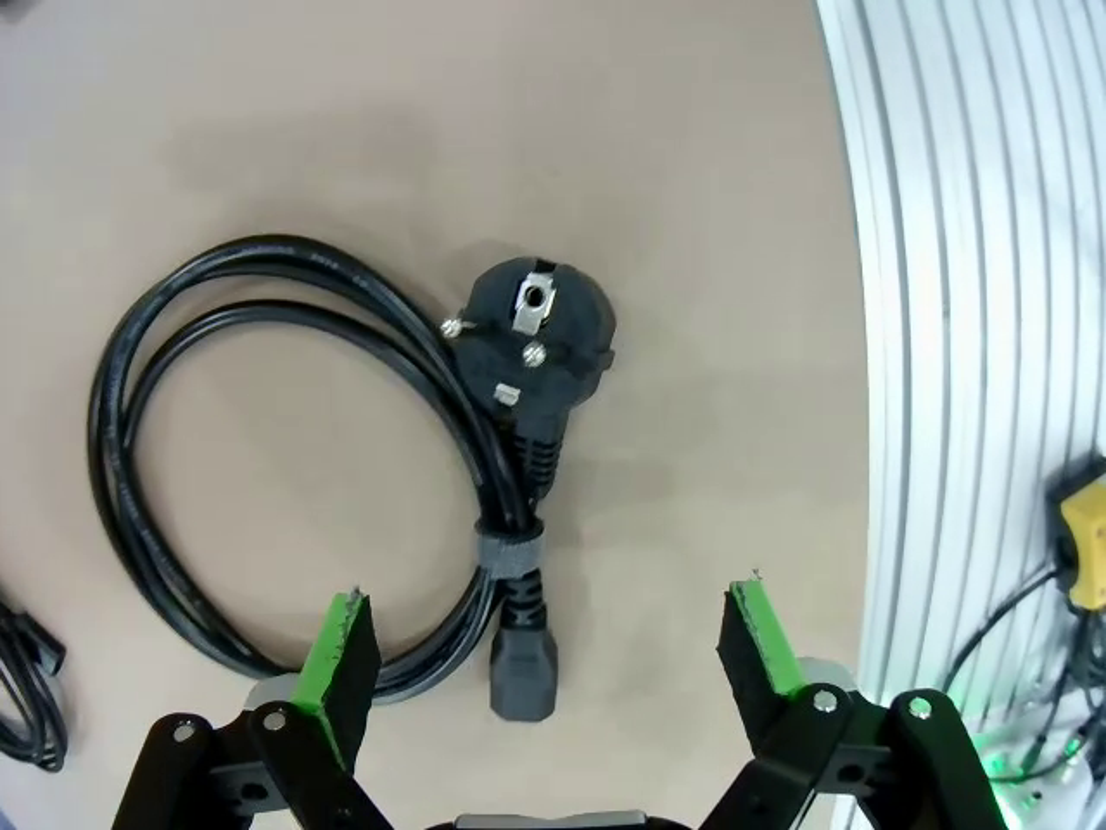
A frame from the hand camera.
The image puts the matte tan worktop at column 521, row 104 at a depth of 15.7 centimetres.
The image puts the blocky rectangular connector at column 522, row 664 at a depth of 18.6 centimetres.
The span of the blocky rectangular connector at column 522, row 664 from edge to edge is 2.1 centimetres.
